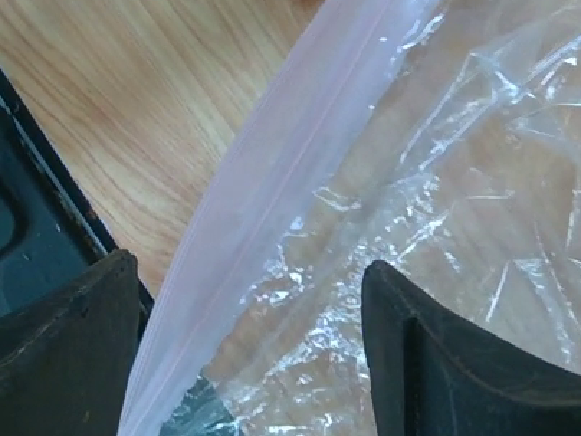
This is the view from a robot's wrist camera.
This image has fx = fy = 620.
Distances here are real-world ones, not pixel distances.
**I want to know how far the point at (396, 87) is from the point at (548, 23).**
2.2 inches

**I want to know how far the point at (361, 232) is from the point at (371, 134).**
1.4 inches

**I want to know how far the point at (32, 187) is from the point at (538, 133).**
7.5 inches

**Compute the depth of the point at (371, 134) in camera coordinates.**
8.8 inches

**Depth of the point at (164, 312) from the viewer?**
7.6 inches

